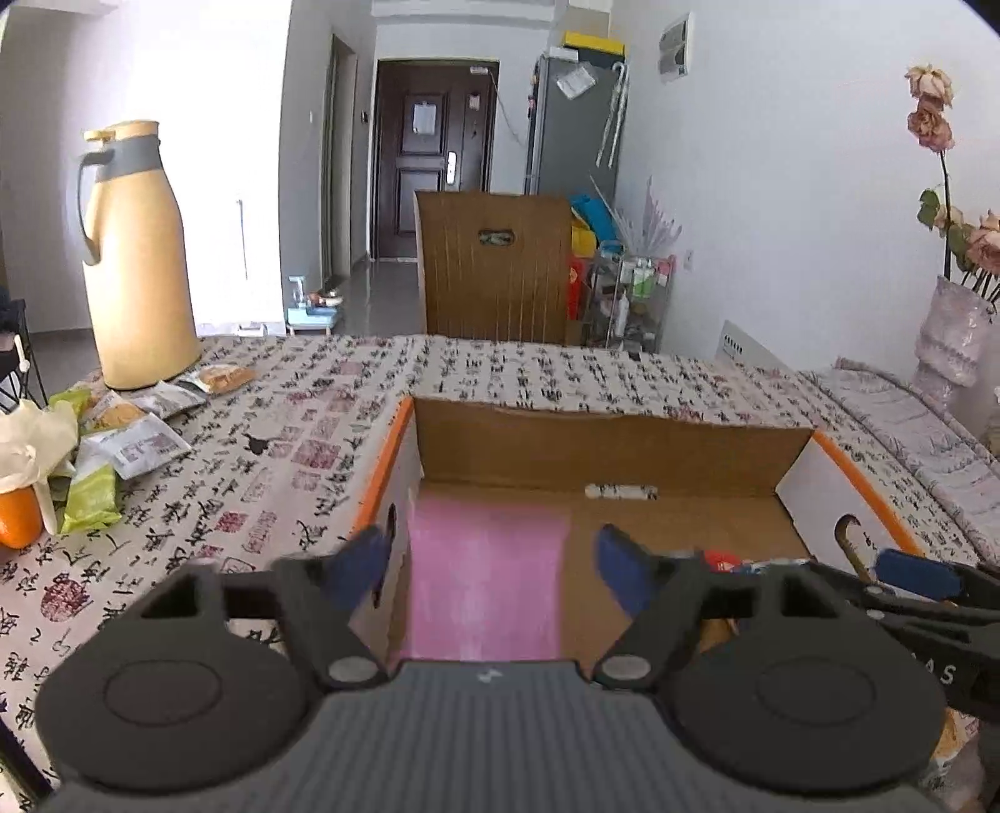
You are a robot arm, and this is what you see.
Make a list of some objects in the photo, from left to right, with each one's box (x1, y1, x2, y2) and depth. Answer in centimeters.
yellow thermos jug: [72, 121, 201, 390]; 36.4 cm
snack packet: [82, 391, 146, 434]; 34.3 cm
snack packet: [94, 413, 192, 480]; 31.3 cm
snack packet: [127, 381, 207, 420]; 38.7 cm
snack packet: [180, 364, 256, 395]; 43.7 cm
open cardboard box: [353, 398, 917, 672]; 34.9 cm
dark brown door: [375, 62, 494, 258]; 384.3 cm
brown wooden chair: [416, 192, 571, 345]; 107.0 cm
gray refrigerator: [525, 56, 619, 203]; 249.7 cm

